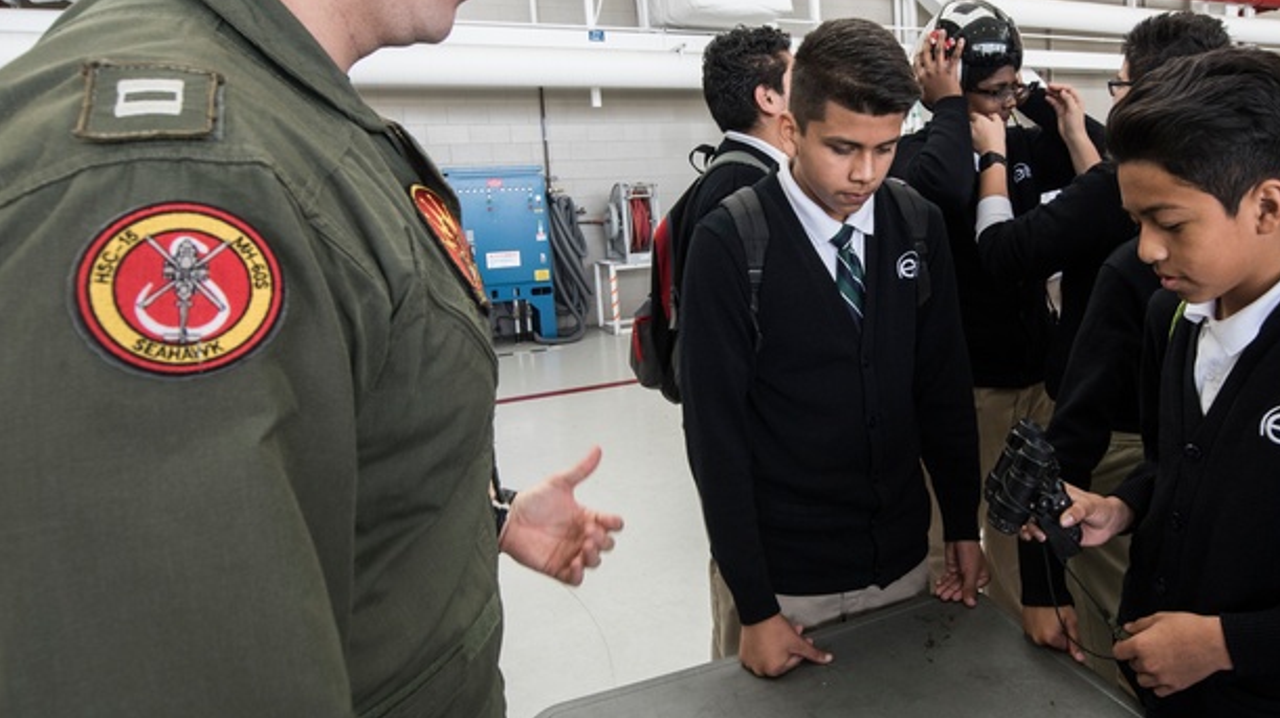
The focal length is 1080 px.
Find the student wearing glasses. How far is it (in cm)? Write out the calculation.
Pixel: (1025, 185)
Edges: (987, 1), (1004, 608)
Size in pixels = √((1004 - 987)² + (608 - 1)²) = 607 px
True size ≈ 101.1 cm
Distance from the camera = focal length · true size / size in pixels = 1080 · 101.1 / 607 = 179.9 cm
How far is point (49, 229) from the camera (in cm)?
52.2
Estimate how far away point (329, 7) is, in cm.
67.9
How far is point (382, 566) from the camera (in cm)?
64.1
